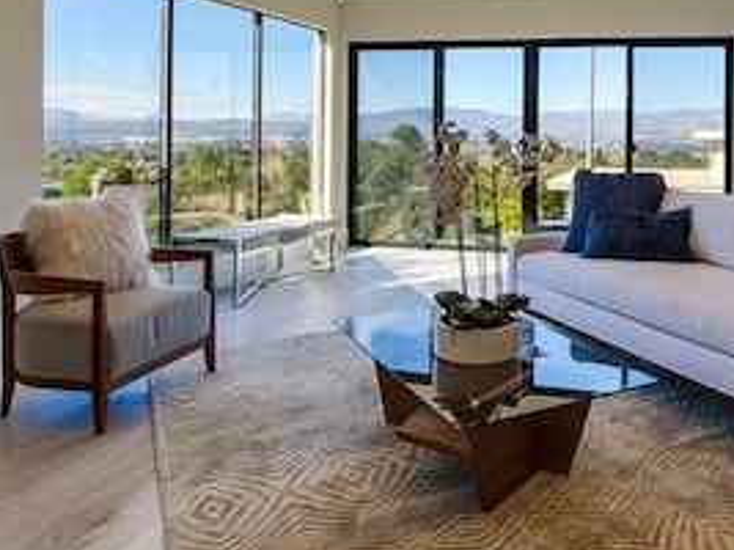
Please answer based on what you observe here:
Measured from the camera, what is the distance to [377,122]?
735 centimetres

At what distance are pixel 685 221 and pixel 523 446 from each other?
193 centimetres

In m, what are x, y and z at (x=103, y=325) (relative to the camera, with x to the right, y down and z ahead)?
(-0.98, 0.16, 3.29)

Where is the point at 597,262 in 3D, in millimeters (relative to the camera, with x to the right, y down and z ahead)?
(1268, -59, 3887)

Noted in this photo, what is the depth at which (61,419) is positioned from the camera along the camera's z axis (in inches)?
138

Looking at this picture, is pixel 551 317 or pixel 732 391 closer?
pixel 732 391

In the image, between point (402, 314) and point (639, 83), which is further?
point (639, 83)

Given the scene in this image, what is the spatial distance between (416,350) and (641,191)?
6.41 feet

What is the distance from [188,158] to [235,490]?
339 centimetres

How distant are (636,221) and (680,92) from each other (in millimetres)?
2848

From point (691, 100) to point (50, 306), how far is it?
513 centimetres

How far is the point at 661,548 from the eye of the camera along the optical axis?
2109 millimetres

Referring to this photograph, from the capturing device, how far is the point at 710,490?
7.83 feet

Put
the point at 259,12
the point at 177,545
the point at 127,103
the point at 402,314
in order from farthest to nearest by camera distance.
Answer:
the point at 259,12, the point at 127,103, the point at 402,314, the point at 177,545

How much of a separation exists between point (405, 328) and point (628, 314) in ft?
3.43

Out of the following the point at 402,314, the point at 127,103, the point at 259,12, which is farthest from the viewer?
the point at 259,12

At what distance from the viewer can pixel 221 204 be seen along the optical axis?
6.08 meters

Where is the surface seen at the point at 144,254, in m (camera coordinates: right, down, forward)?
(-0.99, -0.13, 3.86)

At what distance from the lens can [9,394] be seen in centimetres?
356

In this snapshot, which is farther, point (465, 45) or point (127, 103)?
point (465, 45)

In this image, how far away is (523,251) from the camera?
14.9 ft

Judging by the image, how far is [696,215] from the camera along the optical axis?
12.4ft

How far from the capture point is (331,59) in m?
7.21
